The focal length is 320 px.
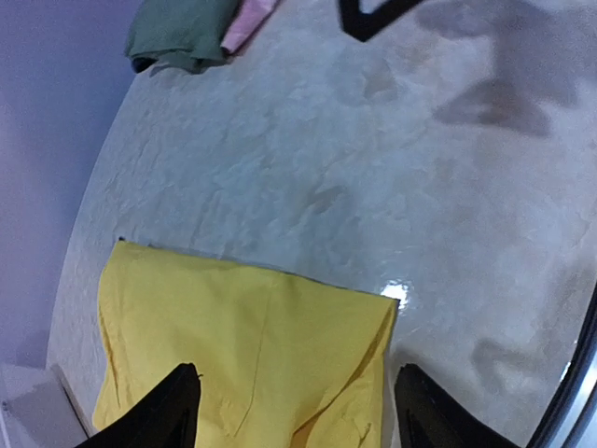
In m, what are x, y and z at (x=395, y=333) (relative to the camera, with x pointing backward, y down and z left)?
(-0.187, 0.073, -0.063)

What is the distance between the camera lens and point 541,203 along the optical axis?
0.156m

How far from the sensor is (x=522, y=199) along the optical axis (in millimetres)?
164

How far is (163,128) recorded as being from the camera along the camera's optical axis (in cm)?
40.1

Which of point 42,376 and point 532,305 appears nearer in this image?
point 532,305

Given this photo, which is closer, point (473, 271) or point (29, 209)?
point (473, 271)

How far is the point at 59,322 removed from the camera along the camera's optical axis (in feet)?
1.566

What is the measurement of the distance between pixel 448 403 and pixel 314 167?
0.208m

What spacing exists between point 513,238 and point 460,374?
0.290 feet

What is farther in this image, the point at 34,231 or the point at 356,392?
the point at 34,231

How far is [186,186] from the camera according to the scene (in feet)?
1.103

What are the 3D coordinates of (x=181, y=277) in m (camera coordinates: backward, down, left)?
(-0.241, 0.047, 0.092)

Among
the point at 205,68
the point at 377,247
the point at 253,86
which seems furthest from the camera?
the point at 205,68

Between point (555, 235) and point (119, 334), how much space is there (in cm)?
35.5

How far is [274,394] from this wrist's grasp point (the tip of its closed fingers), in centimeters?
10.6

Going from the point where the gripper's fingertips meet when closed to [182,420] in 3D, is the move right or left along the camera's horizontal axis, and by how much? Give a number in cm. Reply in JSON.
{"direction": "left", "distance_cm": 3.4}

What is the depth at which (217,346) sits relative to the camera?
0.711ft

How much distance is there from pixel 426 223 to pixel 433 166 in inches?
1.58

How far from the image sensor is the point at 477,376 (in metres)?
0.153

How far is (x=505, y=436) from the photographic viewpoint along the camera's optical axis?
0.429 ft

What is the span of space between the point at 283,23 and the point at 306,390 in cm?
36.9

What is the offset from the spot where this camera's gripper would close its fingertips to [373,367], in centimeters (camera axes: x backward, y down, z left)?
(-8.1, 3.7, -4.6)

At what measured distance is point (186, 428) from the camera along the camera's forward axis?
0.079 meters

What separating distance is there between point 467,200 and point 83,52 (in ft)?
2.135

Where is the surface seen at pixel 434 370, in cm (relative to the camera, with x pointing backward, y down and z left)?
(-16.8, 9.3, -8.5)

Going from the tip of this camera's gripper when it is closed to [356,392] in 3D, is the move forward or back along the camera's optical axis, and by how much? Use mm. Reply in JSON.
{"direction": "forward", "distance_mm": 76}

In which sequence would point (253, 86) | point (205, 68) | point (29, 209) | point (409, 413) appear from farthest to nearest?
1. point (29, 209)
2. point (205, 68)
3. point (253, 86)
4. point (409, 413)
